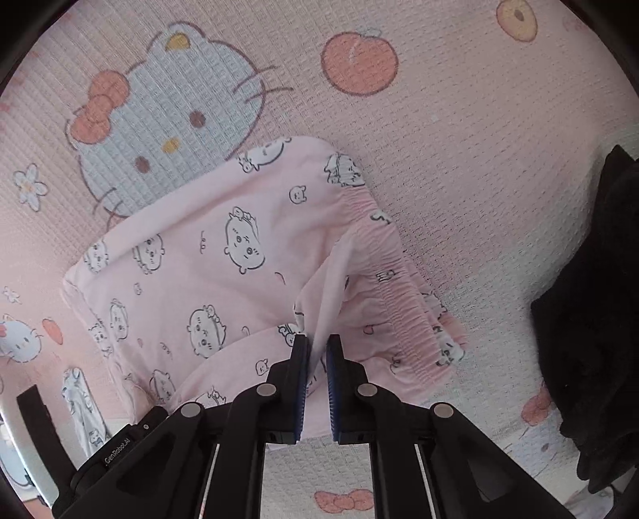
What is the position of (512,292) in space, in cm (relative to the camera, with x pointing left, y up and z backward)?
(-12.1, -1.4, -11.5)

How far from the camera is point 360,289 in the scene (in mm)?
132

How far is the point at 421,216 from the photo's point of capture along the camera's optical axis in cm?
13.4

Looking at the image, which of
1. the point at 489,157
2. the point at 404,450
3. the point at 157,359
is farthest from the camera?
the point at 157,359

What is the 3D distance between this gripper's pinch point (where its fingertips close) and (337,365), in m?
0.032

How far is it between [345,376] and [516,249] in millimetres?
128

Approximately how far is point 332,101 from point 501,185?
131mm

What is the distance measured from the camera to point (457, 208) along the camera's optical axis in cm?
12.8

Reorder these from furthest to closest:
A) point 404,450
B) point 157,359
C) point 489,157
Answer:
1. point 157,359
2. point 489,157
3. point 404,450

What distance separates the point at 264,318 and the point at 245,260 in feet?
0.130

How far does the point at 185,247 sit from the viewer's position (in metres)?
0.162

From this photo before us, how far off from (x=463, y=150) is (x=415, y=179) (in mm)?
43

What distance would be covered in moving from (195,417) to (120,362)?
0.211 metres

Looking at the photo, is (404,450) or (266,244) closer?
(404,450)

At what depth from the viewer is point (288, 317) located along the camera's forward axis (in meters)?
0.153

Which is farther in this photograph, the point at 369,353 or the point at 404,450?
the point at 369,353

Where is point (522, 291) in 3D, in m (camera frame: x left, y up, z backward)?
(-0.128, -0.014, -0.113)

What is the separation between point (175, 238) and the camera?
162mm

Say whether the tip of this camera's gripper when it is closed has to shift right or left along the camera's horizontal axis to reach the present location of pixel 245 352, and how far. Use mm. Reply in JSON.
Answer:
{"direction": "left", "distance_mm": 49}

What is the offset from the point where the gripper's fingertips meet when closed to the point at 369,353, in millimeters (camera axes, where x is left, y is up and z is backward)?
(-28, -11, 0)

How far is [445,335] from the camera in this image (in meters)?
0.121

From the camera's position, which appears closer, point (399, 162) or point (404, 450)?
point (404, 450)

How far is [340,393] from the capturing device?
0.083 metres

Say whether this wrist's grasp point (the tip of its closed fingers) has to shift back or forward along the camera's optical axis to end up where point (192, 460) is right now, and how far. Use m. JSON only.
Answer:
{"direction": "back", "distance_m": 0.084}

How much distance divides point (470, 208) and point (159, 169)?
0.764 feet

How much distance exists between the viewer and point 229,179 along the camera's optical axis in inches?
5.94

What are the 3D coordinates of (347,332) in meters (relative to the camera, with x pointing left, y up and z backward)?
(-0.017, -0.035, -0.133)
